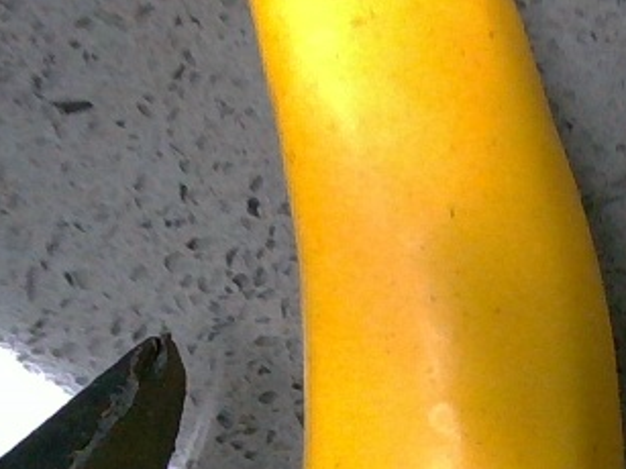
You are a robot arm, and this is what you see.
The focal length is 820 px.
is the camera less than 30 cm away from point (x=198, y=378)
Yes.
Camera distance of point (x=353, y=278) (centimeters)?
Around 9.1 cm.
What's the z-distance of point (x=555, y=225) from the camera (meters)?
Looks like 0.091 m.
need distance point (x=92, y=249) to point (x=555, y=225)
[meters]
Roughly 0.071 m.
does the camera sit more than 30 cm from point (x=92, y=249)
No.
